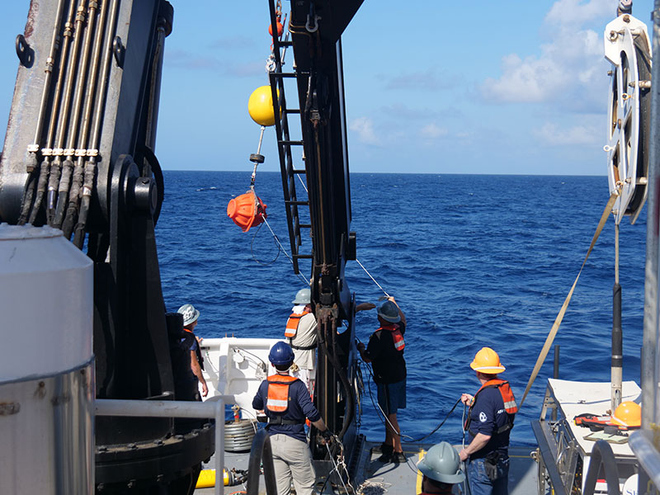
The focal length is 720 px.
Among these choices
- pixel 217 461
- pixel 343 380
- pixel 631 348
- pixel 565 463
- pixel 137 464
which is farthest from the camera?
pixel 631 348

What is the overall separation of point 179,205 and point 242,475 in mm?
67509

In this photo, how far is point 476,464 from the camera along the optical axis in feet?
20.9

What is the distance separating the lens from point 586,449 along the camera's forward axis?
16.3 feet

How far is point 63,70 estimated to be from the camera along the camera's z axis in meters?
4.10

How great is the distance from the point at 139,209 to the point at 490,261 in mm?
32111

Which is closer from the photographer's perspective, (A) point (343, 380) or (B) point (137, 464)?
(B) point (137, 464)

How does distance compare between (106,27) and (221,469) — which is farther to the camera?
(106,27)

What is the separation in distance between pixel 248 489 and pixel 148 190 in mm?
1799

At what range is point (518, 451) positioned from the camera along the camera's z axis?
8.00m

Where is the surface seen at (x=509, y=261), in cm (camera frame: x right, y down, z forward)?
(865, 66, 3478)

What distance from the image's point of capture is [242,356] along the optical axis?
9.62 meters

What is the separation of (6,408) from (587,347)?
17258 millimetres

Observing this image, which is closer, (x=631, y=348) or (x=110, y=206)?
(x=110, y=206)

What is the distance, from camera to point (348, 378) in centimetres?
772

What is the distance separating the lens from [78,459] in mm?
2338

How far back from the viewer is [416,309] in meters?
23.2

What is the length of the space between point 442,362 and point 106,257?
13551 millimetres

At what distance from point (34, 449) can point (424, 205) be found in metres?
74.1

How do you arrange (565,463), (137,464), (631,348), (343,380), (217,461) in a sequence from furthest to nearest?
(631,348) → (343,380) → (565,463) → (137,464) → (217,461)

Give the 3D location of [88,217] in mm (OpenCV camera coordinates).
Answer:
(-1322, -165, 3953)

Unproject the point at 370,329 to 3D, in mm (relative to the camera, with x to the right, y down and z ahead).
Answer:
(1111, 2234, 19641)

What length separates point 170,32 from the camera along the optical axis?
4.98 metres
